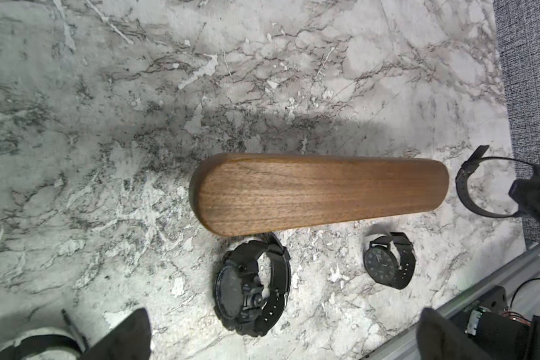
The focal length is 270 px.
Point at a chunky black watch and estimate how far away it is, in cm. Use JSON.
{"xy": [248, 315], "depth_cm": 19.5}
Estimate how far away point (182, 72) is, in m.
0.23
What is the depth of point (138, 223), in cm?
20.9
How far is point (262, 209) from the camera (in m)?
0.17
